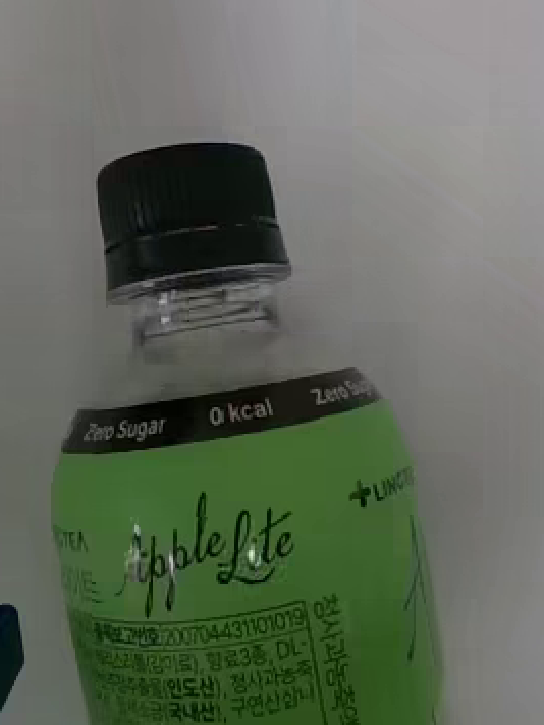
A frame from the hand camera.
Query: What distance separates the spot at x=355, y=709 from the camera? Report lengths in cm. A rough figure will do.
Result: 12 centimetres from the camera.
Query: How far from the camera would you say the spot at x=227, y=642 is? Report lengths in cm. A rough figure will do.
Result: The depth is 11 centimetres.
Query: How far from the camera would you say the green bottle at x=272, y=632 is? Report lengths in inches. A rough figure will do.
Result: 4 inches.
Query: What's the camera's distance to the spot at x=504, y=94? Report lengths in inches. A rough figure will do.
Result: About 7 inches.
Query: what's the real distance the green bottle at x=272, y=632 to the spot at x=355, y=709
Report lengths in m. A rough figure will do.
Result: approx 0.02 metres
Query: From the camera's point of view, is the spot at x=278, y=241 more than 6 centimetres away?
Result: Yes
